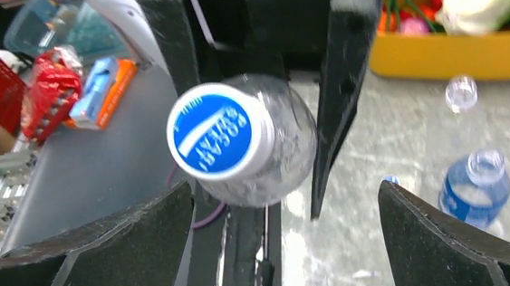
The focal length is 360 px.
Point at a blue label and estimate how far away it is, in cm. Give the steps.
Position in the image: (212, 128)
Edge pixels: (185, 161), (240, 106)
Size in the image = sqrt((240 - 185)^2 + (161 - 106)^2) = 78 px
True size: about 2.4 cm
Distance = focal length * true size / size in the image = 360 * 2.4 / 78 = 11.1 cm
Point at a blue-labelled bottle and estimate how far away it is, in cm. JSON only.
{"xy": [476, 190], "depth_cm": 34.6}
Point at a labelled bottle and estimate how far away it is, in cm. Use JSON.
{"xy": [242, 131], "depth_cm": 10.8}
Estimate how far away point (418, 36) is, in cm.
54.7
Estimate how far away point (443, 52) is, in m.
0.564
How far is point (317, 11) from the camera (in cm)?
16.6
